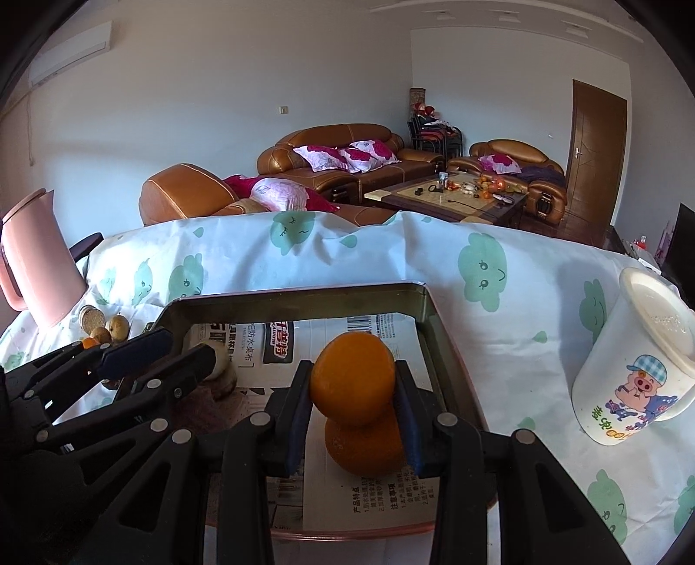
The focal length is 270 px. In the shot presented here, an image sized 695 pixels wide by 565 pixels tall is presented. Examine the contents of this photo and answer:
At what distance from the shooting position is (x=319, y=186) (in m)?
1.83

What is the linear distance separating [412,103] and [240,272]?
4.67 m

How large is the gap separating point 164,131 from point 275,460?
253.1 cm

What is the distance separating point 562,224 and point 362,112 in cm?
295.4

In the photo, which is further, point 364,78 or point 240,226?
point 364,78

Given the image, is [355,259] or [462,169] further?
[462,169]

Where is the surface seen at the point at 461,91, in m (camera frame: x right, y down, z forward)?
(1.702, -3.187, 2.883)

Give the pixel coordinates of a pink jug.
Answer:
[36, 257]

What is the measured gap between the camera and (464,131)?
10.679 ft

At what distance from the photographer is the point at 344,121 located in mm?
2786

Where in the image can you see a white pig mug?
(637, 364)

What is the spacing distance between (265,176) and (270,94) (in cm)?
92.3

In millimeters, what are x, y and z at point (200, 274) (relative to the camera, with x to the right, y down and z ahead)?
(-155, -25, 242)

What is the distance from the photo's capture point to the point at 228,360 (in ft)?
0.54

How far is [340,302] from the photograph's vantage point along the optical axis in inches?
7.65

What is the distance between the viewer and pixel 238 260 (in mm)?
234

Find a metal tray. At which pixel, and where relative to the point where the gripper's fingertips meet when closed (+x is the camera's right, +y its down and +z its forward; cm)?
(304, 300), offset (-3.5, -3.6, 6.2)

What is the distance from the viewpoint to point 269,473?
63 millimetres

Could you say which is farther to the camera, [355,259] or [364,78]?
[364,78]

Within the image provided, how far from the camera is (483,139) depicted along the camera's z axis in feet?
10.24
